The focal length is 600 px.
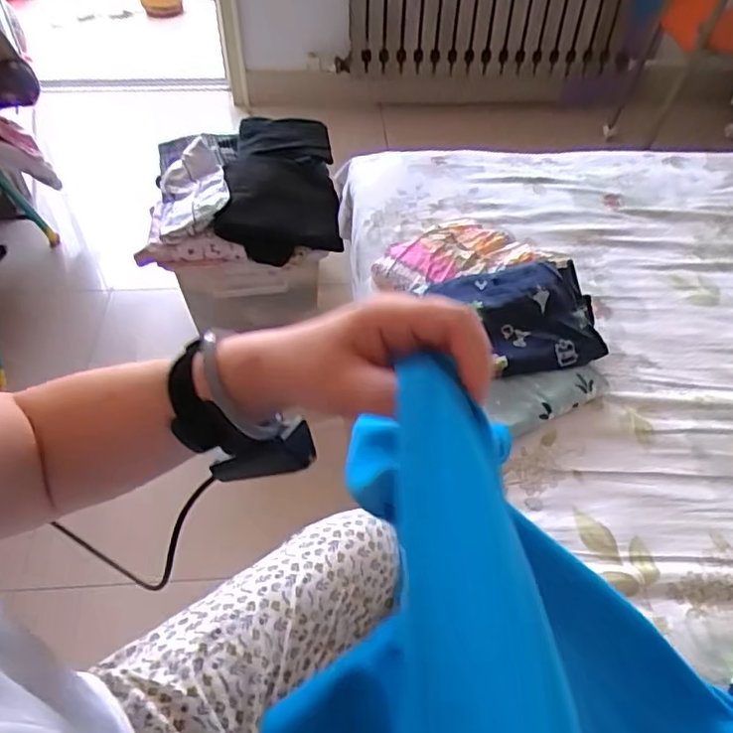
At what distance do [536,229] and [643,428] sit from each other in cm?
39.6

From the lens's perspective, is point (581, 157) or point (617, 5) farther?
point (617, 5)

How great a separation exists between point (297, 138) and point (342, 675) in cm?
127.2

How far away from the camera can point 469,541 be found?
24.9 centimetres

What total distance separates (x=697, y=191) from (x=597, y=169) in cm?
17.4

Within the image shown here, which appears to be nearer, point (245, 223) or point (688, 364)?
point (688, 364)

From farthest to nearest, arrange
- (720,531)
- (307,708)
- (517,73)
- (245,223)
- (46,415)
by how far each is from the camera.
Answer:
(517,73) → (245,223) → (720,531) → (46,415) → (307,708)

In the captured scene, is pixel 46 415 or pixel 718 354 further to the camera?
pixel 718 354

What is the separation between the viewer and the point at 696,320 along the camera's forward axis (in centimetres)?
86.2

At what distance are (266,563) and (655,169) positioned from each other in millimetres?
987

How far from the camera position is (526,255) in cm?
82.1

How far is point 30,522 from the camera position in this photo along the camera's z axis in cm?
39.6

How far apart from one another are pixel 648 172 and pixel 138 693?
111.9 centimetres

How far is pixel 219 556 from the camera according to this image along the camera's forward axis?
731 mm

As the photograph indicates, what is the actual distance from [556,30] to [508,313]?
197.7 cm

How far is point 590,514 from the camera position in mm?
644

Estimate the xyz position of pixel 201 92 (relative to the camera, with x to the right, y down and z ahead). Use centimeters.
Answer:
(-58.2, -96.3, 212.8)

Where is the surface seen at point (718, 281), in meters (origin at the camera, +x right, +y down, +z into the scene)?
(0.535, -0.129, 0.919)

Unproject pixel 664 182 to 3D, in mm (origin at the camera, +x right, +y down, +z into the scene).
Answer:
(533, -329, 1080)

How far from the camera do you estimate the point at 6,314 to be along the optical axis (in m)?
1.80

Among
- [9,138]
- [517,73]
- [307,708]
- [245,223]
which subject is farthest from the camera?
[517,73]

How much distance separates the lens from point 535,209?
1.01 meters

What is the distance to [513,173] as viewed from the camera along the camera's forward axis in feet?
3.58
